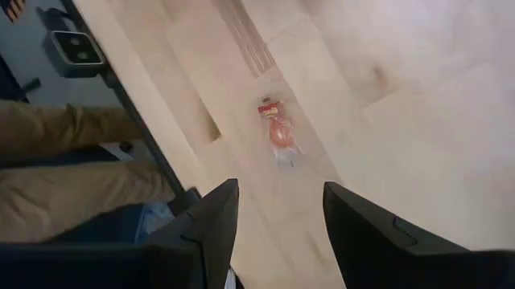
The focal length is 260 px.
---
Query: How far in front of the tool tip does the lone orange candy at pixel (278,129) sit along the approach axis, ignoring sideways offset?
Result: 158mm
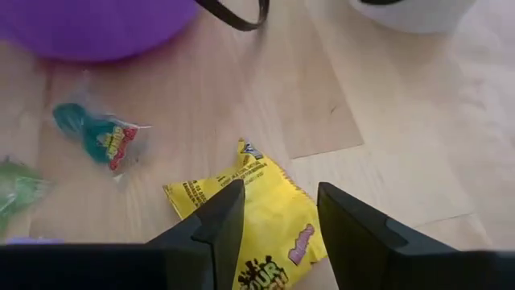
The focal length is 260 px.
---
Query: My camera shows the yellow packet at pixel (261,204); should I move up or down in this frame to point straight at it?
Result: Down
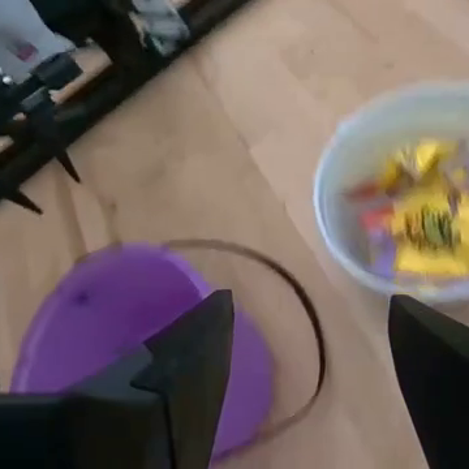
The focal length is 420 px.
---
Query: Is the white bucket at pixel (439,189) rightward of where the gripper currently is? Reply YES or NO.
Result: YES
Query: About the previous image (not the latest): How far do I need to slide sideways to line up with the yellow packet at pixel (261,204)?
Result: 9mm left
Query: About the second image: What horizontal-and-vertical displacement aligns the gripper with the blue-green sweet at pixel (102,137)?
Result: 97mm left, then 10mm up
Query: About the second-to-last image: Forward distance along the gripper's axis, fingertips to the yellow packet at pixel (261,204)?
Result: 13mm
